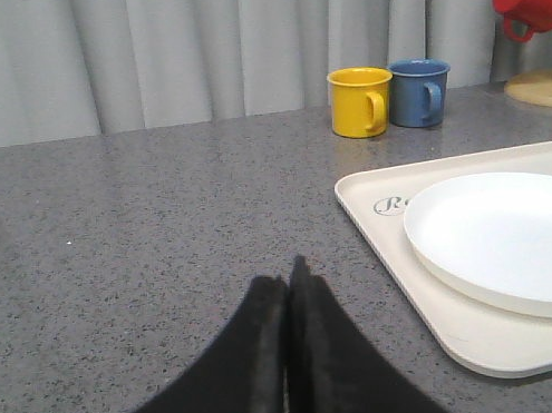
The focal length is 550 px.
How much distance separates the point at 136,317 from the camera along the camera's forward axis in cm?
38.4

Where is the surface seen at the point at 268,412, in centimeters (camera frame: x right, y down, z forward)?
(-0.1, 2.5, 6.7)

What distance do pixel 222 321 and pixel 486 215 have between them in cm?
24.4

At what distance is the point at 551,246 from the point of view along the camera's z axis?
1.361 feet

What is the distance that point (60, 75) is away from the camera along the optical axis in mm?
688

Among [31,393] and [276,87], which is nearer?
[31,393]

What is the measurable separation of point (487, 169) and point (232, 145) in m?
0.297

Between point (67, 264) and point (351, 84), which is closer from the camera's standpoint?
point (67, 264)

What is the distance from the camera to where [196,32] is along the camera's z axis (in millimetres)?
701

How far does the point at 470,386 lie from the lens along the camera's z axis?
12.06 inches

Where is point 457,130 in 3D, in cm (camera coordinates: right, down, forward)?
(22.1, -9.2, 65.7)

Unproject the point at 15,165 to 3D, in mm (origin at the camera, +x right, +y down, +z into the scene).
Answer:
(-308, -49, 659)

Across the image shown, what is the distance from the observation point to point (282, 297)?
0.344ft

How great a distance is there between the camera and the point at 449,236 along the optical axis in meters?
0.439

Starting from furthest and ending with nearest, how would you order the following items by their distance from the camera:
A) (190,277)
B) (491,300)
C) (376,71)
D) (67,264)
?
1. (376,71)
2. (67,264)
3. (190,277)
4. (491,300)

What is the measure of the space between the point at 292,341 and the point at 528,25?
2.324 feet

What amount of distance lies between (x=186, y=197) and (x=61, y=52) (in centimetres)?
28.0

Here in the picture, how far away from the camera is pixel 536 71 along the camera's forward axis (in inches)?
31.88

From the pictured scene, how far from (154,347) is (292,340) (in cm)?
27.3

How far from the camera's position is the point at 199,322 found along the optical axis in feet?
1.226

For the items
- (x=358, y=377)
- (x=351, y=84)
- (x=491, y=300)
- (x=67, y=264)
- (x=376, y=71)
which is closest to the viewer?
(x=358, y=377)

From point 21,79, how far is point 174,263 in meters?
0.391

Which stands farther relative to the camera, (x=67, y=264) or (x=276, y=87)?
(x=276, y=87)
